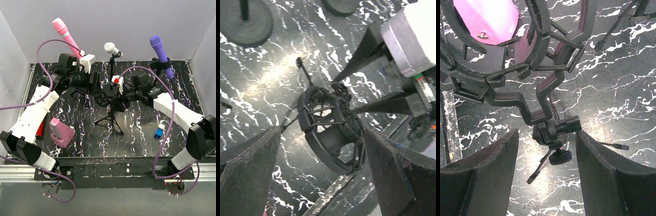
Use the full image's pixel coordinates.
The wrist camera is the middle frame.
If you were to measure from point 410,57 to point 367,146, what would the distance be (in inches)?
2.82

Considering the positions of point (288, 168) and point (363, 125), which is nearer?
point (288, 168)

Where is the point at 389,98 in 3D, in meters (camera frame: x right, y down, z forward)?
(0.071, -0.011, 0.204)

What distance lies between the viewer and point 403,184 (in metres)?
0.078

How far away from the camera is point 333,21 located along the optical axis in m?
0.456

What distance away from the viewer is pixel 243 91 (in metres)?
0.380

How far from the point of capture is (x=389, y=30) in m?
0.119

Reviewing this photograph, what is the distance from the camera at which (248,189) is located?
0.086 meters

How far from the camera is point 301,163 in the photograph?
430 millimetres

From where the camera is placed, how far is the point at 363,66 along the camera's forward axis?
0.233 metres

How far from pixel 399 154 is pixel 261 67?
1.234 ft

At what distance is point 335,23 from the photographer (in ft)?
1.505

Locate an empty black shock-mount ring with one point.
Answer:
[332, 135]

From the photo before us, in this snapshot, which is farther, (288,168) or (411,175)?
(288,168)

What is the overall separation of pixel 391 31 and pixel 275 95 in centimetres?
33.1

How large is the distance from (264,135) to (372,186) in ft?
1.565

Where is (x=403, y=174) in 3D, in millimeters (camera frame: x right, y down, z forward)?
(33, 30, 78)

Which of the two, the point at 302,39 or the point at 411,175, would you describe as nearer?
the point at 411,175
